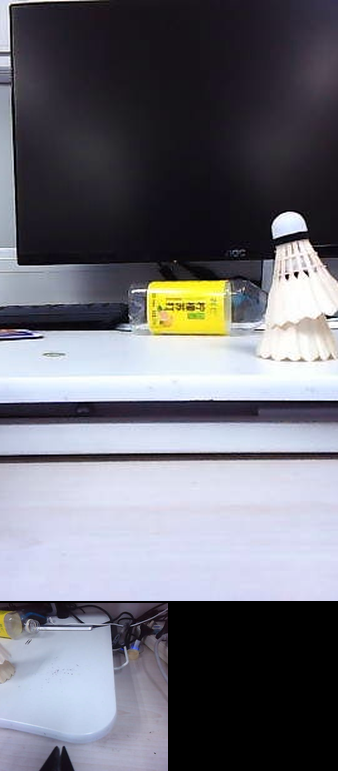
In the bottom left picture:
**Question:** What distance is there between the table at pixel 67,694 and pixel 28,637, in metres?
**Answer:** approx. 0.242 m

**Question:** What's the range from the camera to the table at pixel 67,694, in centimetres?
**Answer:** approx. 23.4 cm

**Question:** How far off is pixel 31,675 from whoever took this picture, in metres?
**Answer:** approx. 0.272 m

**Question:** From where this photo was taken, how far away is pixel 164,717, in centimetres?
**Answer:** approx. 26.9 cm

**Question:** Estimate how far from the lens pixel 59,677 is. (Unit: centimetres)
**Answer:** approx. 26.5 cm

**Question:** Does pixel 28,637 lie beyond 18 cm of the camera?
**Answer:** yes

